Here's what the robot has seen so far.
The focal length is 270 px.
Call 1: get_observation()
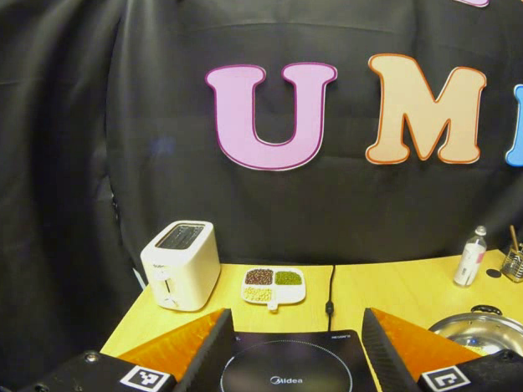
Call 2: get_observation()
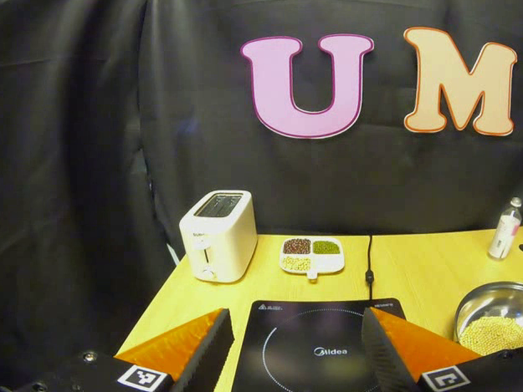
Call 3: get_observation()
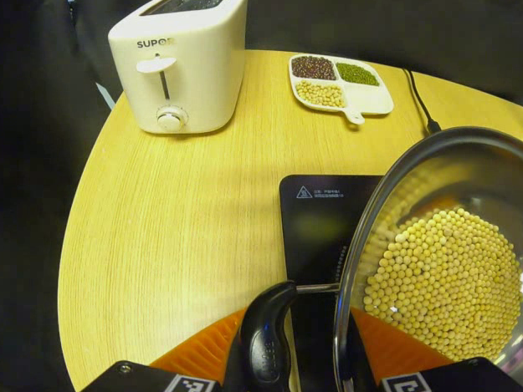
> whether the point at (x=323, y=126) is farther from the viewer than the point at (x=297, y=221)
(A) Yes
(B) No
A
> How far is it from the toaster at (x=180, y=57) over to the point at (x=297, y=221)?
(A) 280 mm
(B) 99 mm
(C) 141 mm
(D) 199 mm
D
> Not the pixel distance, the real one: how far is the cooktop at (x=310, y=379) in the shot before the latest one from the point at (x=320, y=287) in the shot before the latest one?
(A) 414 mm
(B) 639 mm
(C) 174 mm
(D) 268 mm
D
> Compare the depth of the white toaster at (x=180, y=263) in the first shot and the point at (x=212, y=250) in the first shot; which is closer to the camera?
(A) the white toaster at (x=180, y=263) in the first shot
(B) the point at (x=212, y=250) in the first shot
A
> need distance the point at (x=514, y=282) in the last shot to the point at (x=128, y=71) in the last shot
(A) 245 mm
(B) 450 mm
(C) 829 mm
B
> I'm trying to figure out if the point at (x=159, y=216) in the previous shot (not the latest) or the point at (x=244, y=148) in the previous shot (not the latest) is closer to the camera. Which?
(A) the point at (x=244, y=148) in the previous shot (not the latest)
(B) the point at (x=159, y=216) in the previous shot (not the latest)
A
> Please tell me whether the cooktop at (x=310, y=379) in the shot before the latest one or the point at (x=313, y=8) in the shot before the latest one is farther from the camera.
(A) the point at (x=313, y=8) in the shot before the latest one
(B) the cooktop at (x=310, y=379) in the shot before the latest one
A
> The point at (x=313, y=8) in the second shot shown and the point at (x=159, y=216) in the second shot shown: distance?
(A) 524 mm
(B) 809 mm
B
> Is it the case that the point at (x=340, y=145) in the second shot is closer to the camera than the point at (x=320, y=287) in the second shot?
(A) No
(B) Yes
A
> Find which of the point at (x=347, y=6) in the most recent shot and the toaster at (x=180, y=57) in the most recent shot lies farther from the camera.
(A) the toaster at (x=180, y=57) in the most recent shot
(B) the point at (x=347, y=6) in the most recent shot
B
